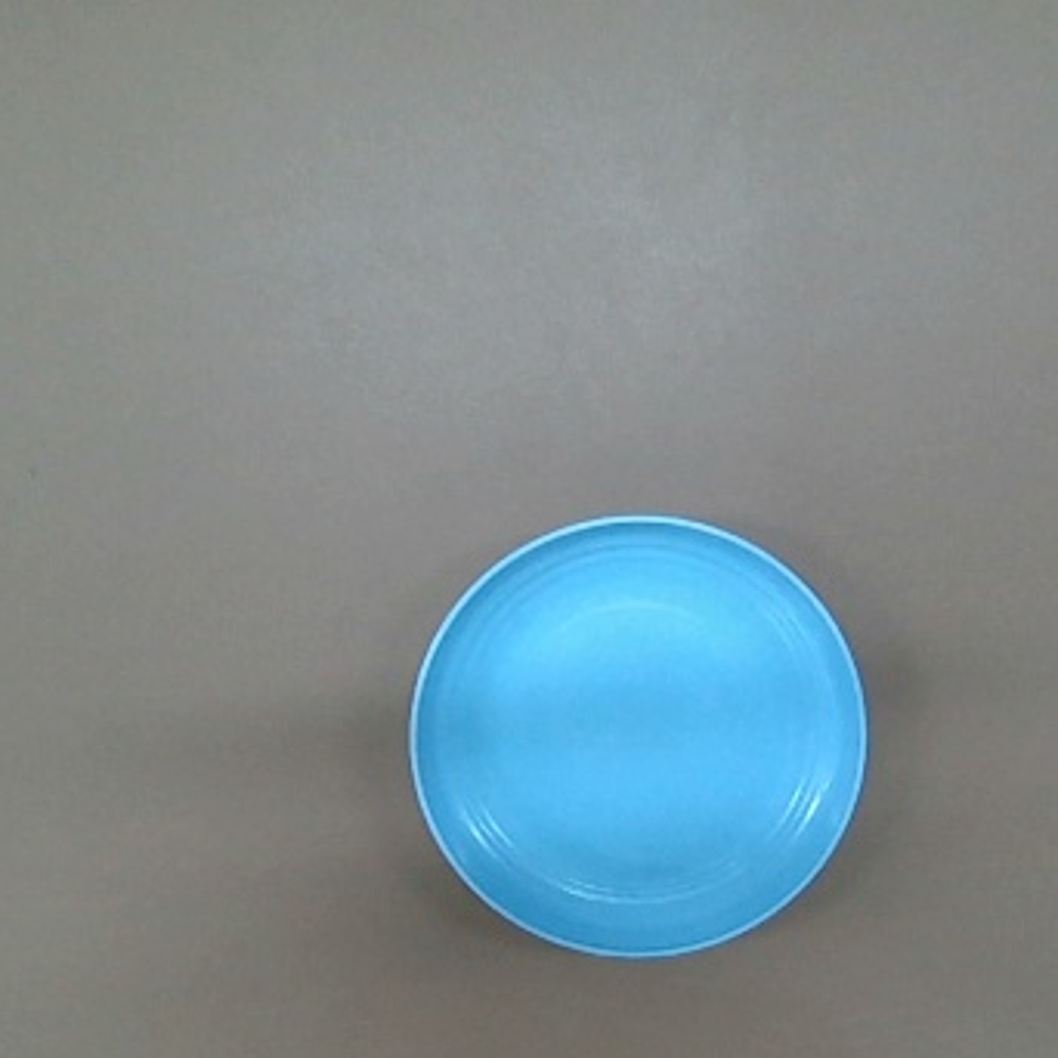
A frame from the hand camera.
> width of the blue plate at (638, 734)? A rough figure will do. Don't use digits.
twenty centimetres
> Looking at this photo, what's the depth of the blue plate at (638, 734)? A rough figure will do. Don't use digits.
fifty-four centimetres
